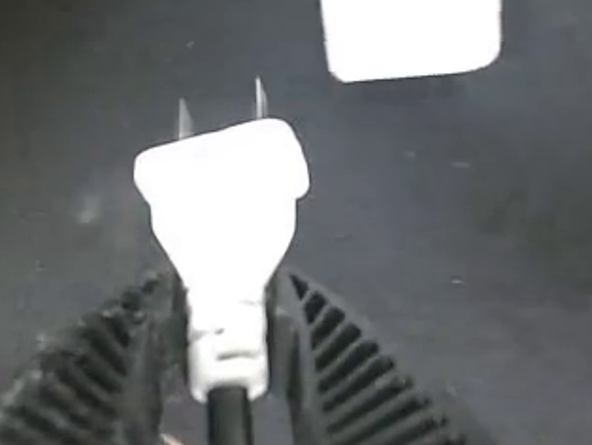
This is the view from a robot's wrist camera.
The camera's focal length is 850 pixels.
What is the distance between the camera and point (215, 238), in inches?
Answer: 4.9 inches
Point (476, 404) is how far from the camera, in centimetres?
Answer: 23.6 centimetres
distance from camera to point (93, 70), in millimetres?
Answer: 186 millimetres
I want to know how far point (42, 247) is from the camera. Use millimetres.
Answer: 214 millimetres
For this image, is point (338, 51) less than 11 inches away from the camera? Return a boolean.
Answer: true
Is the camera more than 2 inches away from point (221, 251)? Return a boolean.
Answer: true
